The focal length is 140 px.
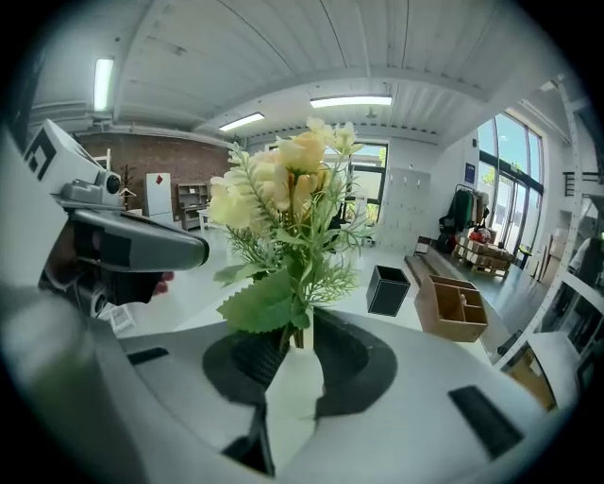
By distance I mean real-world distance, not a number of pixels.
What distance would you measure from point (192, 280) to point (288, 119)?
382.2 cm

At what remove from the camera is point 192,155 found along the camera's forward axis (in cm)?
290.7

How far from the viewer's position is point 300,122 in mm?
2909

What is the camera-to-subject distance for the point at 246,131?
3435mm

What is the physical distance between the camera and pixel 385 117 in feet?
6.915

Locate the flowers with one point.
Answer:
(284, 190)

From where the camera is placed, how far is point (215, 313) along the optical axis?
12.40 inches

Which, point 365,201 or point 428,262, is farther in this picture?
point 365,201

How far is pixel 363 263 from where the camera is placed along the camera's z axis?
2.361 meters

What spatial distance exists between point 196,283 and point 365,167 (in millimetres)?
4195

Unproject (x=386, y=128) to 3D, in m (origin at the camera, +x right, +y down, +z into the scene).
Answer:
(1.917, -2.529, 2.437)

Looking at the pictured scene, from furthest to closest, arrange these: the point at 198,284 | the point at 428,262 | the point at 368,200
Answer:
the point at 368,200
the point at 428,262
the point at 198,284

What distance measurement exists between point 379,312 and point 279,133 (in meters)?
4.634

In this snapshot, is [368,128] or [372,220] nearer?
[368,128]

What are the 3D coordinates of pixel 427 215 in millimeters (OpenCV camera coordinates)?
(2820, -559, 2537)

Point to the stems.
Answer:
(296, 334)

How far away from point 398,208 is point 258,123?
391.0 cm

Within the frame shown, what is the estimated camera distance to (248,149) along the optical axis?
4.051 meters

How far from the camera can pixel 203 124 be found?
7.625 ft
